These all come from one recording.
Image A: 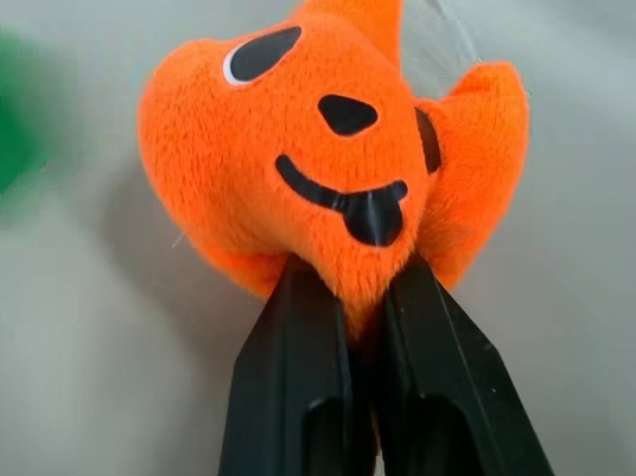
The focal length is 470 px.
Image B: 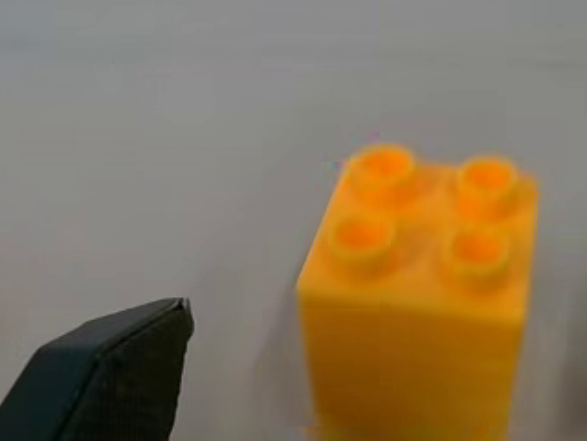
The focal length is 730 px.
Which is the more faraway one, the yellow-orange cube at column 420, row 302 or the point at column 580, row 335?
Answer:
The point at column 580, row 335
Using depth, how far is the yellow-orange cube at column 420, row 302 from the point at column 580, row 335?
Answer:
Approximately 53 millimetres
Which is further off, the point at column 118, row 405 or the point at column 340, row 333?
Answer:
The point at column 340, row 333
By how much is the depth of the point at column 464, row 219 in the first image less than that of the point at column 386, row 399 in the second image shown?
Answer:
22 millimetres
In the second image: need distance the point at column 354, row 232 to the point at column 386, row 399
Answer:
Approximately 28 millimetres
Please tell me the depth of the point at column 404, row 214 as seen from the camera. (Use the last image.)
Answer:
Approximately 113 millimetres
